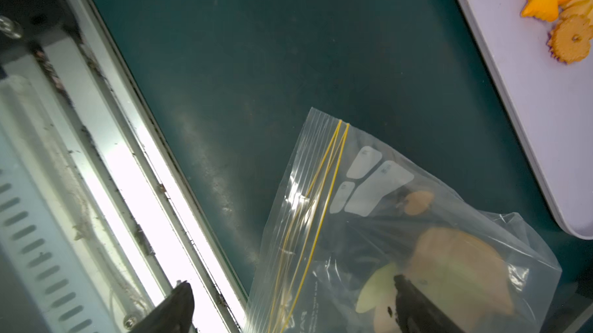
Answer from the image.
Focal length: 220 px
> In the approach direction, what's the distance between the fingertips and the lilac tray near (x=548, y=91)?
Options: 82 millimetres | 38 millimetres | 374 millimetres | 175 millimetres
175 millimetres
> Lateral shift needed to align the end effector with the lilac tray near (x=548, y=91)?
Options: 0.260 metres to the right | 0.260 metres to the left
0.260 metres to the right
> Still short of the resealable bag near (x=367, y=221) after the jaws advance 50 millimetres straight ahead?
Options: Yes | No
Yes
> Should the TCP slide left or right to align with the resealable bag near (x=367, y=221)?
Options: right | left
right
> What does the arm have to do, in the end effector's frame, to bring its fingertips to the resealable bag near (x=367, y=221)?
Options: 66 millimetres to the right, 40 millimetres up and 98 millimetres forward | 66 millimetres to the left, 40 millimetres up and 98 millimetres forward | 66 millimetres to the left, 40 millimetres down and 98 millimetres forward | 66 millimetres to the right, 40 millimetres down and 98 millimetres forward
66 millimetres to the right, 40 millimetres down and 98 millimetres forward
